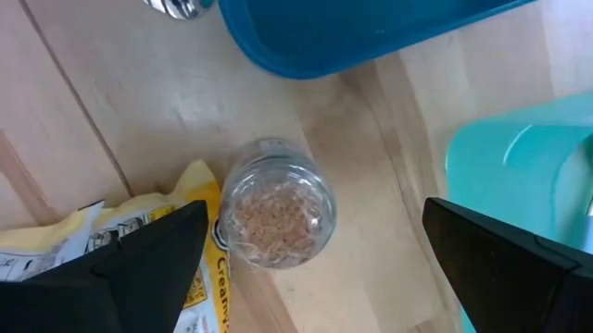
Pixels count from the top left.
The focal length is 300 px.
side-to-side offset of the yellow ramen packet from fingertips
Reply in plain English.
My estimate is 11.2 centimeters to the left.
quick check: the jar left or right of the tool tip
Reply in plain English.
That's left.
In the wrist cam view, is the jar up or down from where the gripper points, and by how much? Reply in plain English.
I'd say 1.3 centimeters up.
